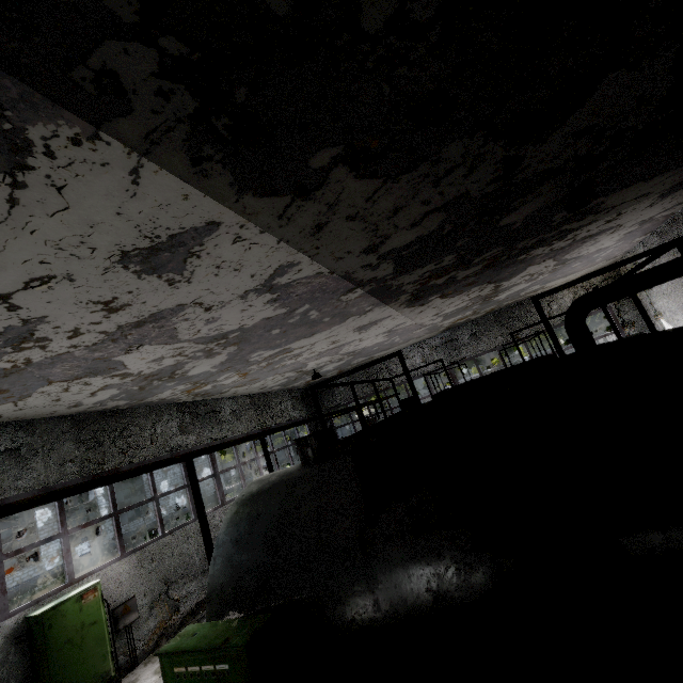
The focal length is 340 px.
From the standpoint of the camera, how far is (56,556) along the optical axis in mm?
26578

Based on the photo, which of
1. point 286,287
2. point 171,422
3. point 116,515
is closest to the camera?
point 286,287

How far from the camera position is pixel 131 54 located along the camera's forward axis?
2.25m

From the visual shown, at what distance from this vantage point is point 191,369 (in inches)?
380

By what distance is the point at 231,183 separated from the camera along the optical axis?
358 cm

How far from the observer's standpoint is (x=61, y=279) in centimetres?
413

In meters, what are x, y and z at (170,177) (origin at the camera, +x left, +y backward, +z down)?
(1.64, -3.27, -1.57)

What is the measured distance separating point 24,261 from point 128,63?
2617 mm

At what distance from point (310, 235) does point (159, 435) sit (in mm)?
10410

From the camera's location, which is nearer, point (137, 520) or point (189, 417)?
point (189, 417)

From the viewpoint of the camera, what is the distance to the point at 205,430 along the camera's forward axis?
13.9m

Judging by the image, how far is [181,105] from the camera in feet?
8.73

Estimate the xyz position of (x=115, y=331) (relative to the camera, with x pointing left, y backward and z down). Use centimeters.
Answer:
(390, -589, -17)

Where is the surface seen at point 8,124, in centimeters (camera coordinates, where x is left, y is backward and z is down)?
(233, -239, -152)

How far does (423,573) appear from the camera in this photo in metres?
3.54

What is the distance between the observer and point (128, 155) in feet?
9.54

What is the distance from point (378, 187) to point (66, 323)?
499 centimetres

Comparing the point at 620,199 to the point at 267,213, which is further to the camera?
the point at 620,199

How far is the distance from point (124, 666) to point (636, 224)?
19.3 metres

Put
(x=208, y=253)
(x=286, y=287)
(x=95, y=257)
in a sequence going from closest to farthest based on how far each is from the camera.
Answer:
1. (x=95, y=257)
2. (x=208, y=253)
3. (x=286, y=287)

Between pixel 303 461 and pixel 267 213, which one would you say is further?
pixel 303 461

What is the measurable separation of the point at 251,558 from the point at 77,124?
16.5ft

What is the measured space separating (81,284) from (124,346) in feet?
8.38
